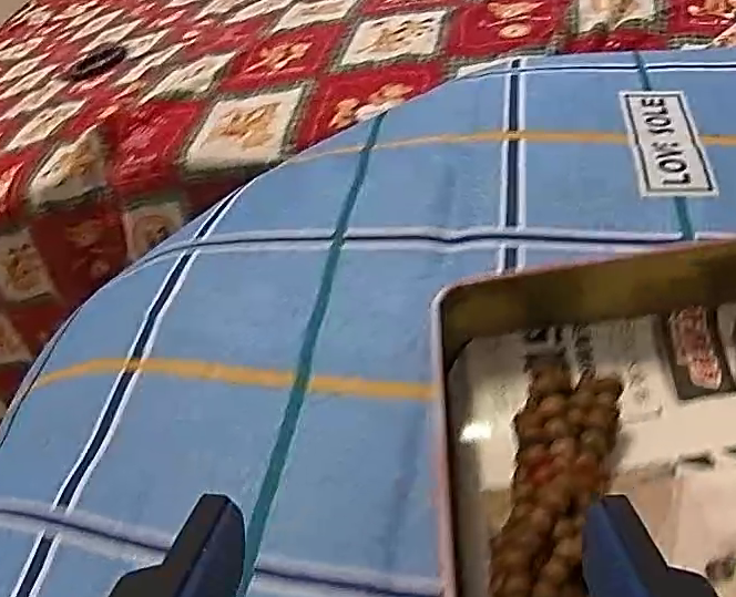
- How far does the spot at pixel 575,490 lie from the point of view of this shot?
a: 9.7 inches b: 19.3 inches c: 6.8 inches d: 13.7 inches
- c
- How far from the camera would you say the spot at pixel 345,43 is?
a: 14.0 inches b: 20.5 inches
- b
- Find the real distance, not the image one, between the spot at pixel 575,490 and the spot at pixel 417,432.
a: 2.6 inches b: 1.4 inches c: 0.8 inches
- a
